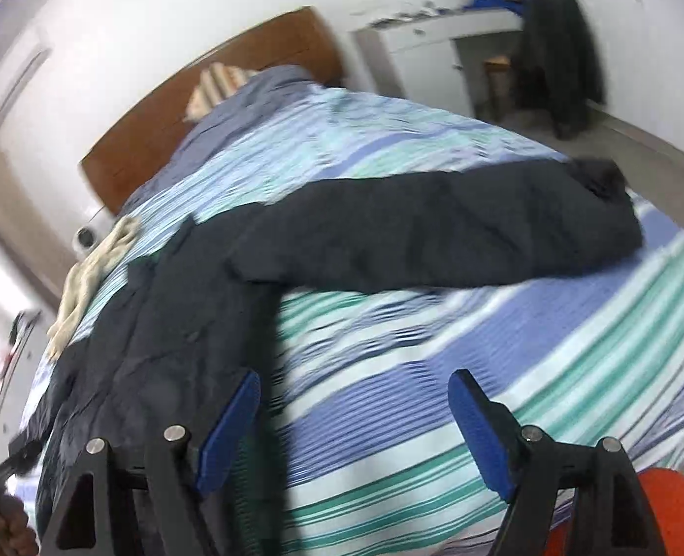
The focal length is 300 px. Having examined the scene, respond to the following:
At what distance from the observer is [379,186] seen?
1.172ft

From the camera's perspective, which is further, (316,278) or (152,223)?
(152,223)

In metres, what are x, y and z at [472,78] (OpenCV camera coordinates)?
(0.751, -1.186, 1.368)

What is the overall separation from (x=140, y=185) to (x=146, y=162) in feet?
0.557

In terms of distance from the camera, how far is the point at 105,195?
1.585 m

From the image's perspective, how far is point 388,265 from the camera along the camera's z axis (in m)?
0.270

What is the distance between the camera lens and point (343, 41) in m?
1.475

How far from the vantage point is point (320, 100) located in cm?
110.5

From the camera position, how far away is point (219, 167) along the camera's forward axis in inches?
41.45

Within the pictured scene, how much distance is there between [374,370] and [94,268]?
110.5 cm

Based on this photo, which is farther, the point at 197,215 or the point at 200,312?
the point at 197,215

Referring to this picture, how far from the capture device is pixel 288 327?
0.279 meters

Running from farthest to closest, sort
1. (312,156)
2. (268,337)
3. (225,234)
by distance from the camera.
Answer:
(312,156) → (225,234) → (268,337)

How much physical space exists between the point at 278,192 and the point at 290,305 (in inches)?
13.01

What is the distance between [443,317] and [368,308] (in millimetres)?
67

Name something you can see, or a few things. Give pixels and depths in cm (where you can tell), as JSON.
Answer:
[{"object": "dark coat", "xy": [560, 55]}, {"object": "jacket", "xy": [170, 321], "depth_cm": 34.8}]

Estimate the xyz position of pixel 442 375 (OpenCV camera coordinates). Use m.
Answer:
(0.065, 0.063, 0.179)

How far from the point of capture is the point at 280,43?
1340 millimetres
